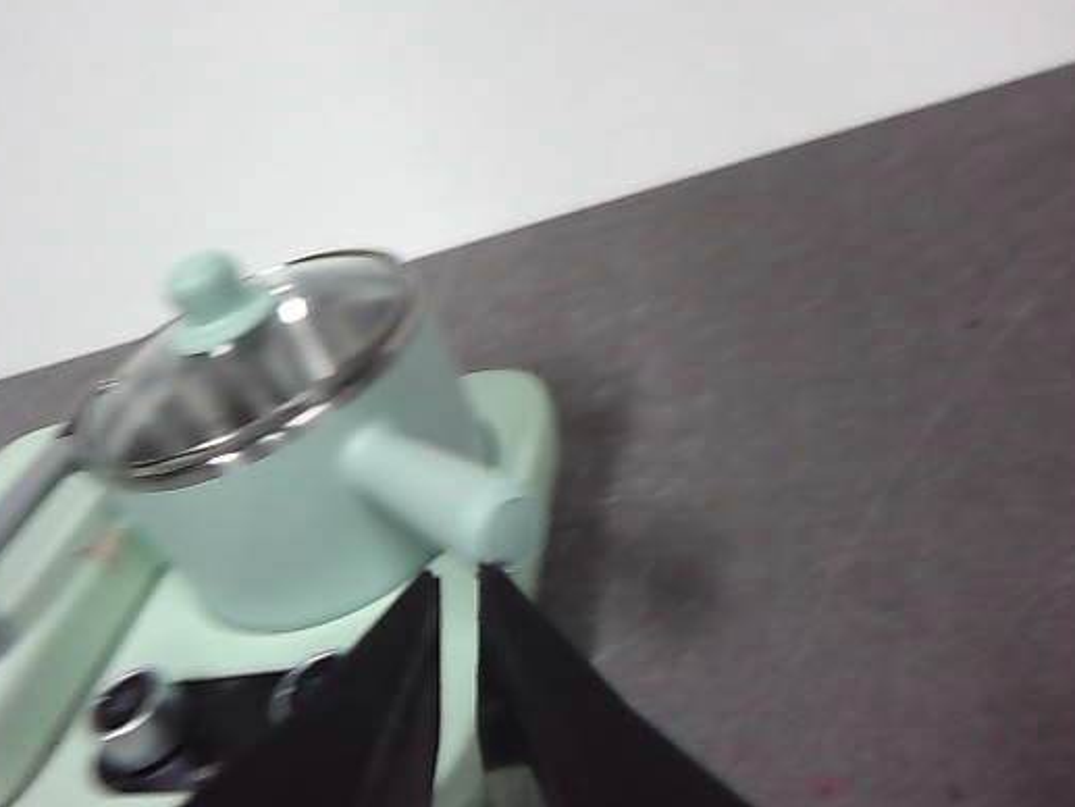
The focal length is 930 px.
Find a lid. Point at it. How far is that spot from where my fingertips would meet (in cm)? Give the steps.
Where the fingertips would meet: at (462, 600), depth ≈ 12.3 cm
Lid: at (269, 346), depth ≈ 38.1 cm
Forward = object depth - fingertip depth = 38.1 - 12.3 = 25.8 cm
Right of the fingertips ≈ -7.7 cm
Down from the fingertips ≈ -4.1 cm
Total distance = √(forward² + right² + down²) = √(25.8² + (-7.7)² + (-4.1)²) = 27.2 cm
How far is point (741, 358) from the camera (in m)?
0.506
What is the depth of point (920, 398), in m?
0.427
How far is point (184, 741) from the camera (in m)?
0.344
